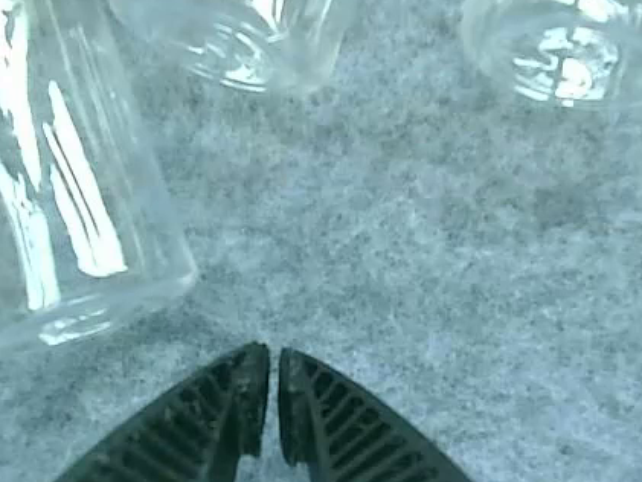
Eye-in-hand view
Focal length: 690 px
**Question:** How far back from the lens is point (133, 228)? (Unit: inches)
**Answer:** 5.6 inches

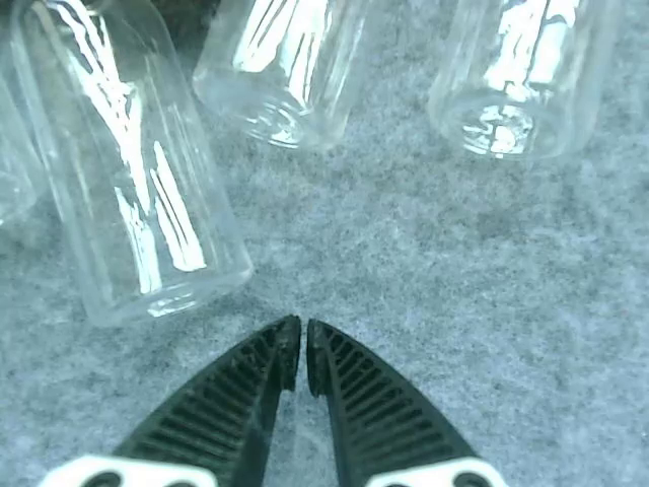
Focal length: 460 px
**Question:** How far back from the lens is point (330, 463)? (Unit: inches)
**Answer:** 5.1 inches

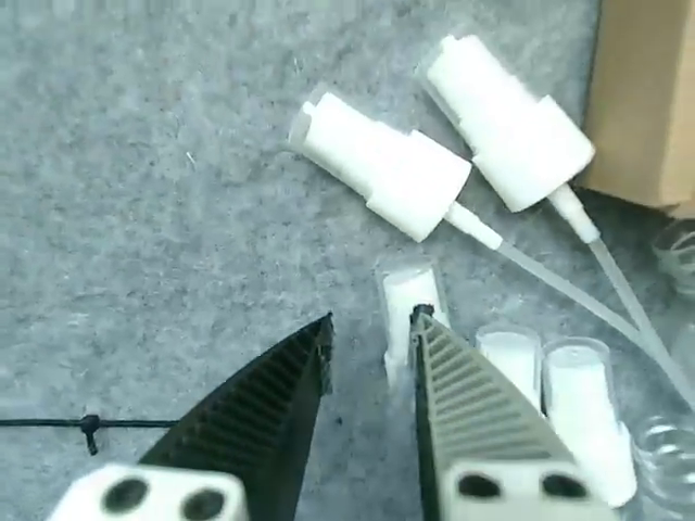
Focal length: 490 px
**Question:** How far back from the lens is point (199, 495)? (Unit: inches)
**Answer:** 2.9 inches

